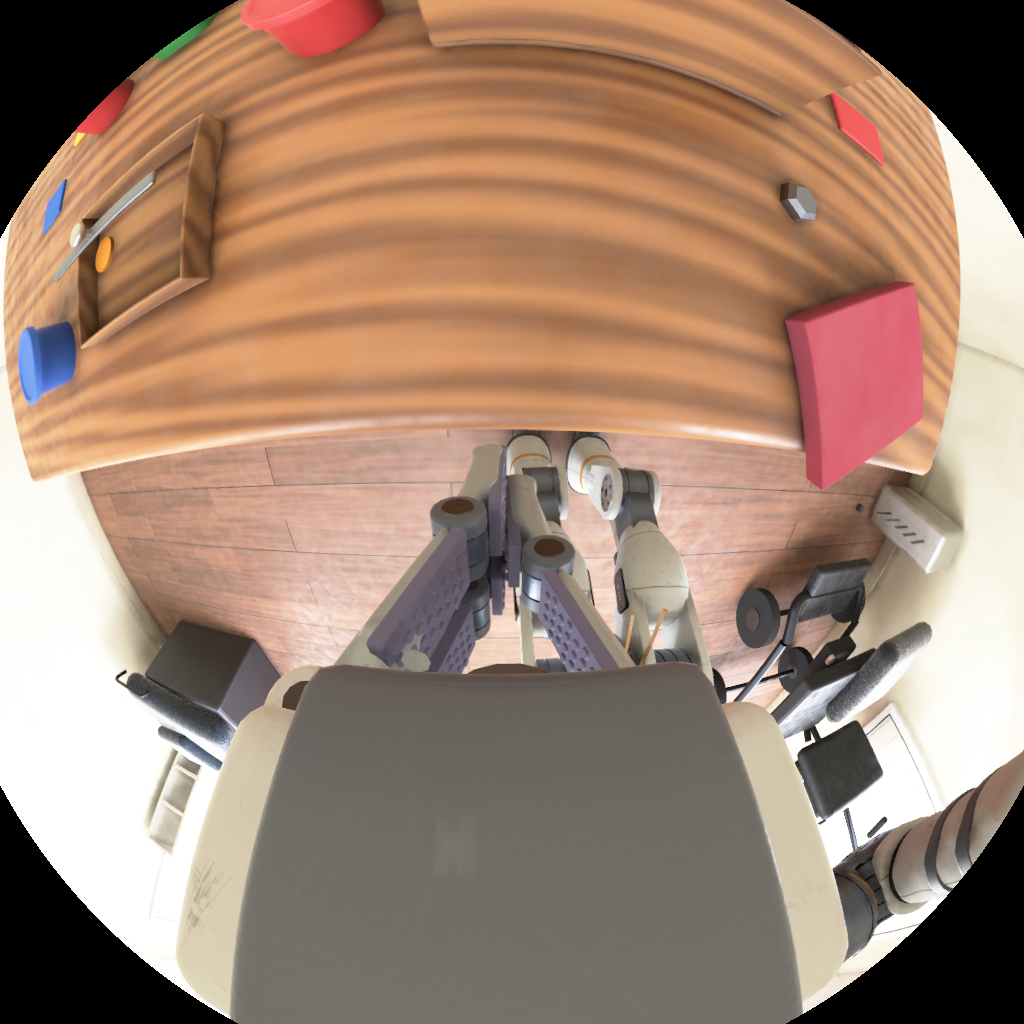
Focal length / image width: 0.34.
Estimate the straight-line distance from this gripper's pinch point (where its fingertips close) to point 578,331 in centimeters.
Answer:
9.8

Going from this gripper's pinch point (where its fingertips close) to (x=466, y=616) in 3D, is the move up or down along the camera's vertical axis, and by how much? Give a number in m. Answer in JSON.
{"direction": "down", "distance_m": 0.028}

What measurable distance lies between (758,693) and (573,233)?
2.925 metres

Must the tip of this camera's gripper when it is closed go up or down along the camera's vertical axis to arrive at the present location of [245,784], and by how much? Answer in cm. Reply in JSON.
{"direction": "down", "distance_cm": 3.3}

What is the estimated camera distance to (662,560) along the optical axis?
444mm

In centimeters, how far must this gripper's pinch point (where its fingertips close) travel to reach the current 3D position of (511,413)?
6.7

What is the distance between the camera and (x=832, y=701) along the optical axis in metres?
0.928

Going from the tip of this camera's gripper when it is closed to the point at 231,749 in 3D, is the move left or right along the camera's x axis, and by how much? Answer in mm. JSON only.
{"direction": "left", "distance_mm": 35}

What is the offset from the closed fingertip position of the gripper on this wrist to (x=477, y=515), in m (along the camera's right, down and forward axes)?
(-0.006, 0.000, -0.046)

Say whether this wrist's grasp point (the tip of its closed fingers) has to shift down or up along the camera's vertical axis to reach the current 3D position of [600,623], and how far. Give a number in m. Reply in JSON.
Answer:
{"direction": "down", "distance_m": 0.024}

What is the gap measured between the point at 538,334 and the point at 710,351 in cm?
9.5

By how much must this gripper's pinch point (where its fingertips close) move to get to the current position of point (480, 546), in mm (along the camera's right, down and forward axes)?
(-6, 9, -42)

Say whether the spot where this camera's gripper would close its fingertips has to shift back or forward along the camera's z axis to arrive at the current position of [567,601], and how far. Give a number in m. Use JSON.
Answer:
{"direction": "back", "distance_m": 0.053}

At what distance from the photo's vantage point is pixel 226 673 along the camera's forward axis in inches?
47.60

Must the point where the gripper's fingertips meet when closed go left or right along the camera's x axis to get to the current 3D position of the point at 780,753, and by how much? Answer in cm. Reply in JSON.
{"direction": "right", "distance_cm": 3.9}

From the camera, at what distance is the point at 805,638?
1.587m

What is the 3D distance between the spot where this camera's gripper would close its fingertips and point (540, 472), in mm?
444

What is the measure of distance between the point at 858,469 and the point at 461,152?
70.49 inches

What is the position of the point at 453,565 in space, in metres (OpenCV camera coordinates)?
(-0.013, 0.012, 0.076)

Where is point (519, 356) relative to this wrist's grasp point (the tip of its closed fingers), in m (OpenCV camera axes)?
(0.006, -0.077, 0.027)
